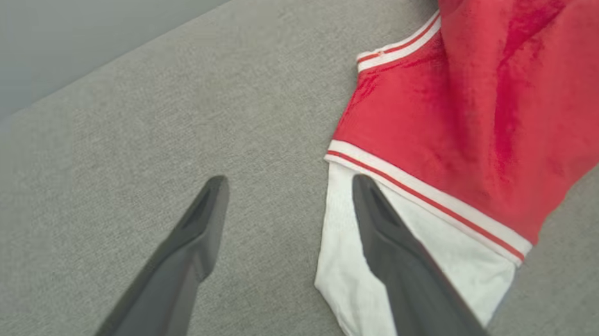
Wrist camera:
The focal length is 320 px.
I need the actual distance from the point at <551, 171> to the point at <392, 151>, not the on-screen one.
The vector from the point at <551, 171> to the point at <392, 151> has a length of 10 centimetres.
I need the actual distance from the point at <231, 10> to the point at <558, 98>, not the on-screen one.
The vector from the point at <231, 10> to the point at <558, 98> has a length of 29 centimetres.
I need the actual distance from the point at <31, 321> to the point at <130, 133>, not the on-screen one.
The vector from the point at <31, 321> to the point at <130, 133> has a length of 16 centimetres.
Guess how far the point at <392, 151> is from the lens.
Along the camera's viewing axis, the point at <392, 151> is 24 centimetres out.
